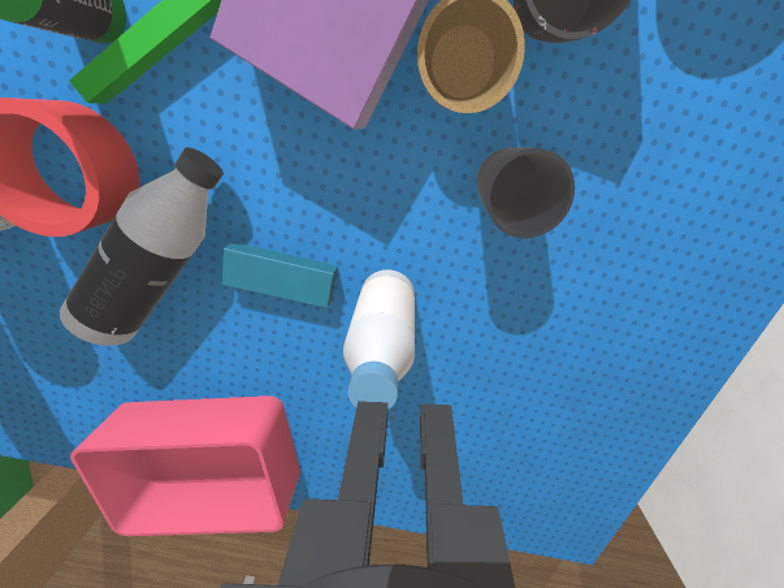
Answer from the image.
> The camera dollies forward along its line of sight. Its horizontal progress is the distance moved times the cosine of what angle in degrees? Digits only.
67
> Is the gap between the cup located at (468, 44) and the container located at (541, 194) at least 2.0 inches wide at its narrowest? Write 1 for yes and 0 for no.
0
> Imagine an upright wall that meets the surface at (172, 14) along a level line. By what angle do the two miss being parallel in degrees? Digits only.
90
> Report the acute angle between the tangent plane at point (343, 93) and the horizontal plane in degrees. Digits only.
0
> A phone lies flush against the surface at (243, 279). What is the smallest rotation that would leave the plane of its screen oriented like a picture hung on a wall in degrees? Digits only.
90
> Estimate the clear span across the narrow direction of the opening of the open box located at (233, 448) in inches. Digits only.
4.6
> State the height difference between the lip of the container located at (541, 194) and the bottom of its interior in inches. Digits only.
2.7
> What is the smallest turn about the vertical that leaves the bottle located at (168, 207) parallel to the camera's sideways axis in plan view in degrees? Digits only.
48
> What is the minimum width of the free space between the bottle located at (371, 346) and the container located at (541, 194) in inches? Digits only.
3.6
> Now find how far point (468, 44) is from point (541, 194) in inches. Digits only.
4.7
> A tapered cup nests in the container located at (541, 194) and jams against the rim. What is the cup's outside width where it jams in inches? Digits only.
2.1
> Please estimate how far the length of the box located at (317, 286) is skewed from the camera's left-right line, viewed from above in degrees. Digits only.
13
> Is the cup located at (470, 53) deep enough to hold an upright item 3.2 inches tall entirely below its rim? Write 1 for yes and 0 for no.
0
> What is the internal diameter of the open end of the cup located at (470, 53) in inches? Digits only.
2.3
